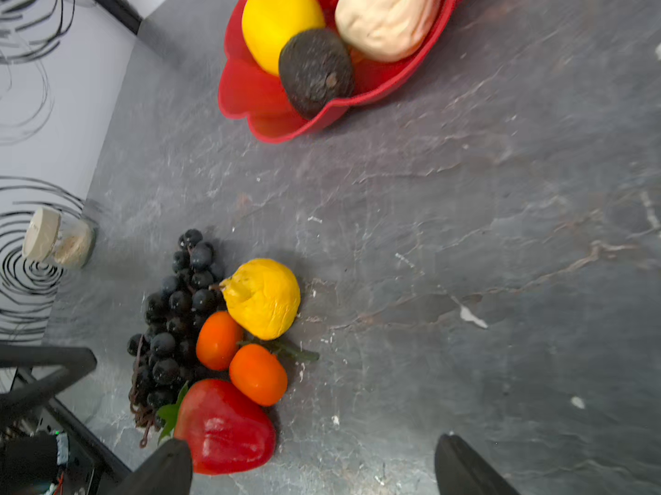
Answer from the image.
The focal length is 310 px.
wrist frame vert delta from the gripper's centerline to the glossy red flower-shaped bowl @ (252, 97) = up: 0.096 m
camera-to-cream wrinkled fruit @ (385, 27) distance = 0.195 m
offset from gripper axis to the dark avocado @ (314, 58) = right: 0.005 m / up: 0.115 m
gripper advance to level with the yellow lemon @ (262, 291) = 0.122 m
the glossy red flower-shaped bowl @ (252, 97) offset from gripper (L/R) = left: 0.051 m
